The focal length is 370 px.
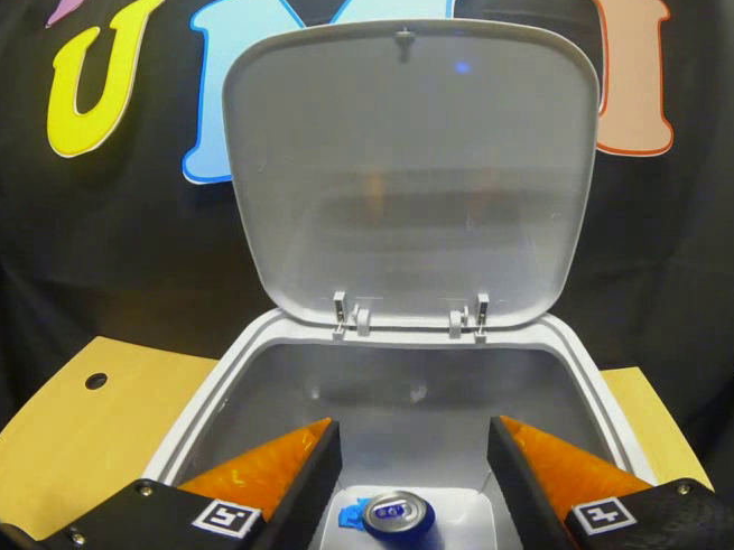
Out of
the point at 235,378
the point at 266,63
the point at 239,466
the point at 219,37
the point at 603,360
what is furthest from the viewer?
the point at 603,360

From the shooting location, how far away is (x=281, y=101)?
0.515ft

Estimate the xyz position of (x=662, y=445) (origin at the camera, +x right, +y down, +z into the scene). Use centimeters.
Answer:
(38.7, 26.8, 30.3)

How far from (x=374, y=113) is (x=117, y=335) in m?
0.73

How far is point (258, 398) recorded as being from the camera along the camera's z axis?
0.701 feet

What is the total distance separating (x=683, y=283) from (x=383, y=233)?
1.648 ft

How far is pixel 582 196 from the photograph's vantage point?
156 mm

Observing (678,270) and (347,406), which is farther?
(678,270)

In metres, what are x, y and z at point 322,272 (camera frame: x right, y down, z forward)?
(-0.027, -0.002, 0.217)

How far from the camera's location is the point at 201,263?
47.3 cm

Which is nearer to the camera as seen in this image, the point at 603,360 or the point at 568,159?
the point at 568,159

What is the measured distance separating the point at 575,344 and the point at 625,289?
0.34 m

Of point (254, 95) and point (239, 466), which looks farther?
point (254, 95)

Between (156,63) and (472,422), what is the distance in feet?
1.99

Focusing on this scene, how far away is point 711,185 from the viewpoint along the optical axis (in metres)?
0.31

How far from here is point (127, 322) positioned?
1.895 ft

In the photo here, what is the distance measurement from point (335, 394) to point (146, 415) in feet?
1.43

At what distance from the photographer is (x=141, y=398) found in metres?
0.50

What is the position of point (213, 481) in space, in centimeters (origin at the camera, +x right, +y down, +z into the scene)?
(-5.2, 7.3, 8.8)

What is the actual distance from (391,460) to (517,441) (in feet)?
0.76

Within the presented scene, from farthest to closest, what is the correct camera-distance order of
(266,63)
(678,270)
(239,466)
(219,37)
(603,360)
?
(603,360)
(678,270)
(219,37)
(266,63)
(239,466)

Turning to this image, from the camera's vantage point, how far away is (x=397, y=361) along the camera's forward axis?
0.758 ft

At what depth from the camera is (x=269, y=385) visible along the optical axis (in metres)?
0.23
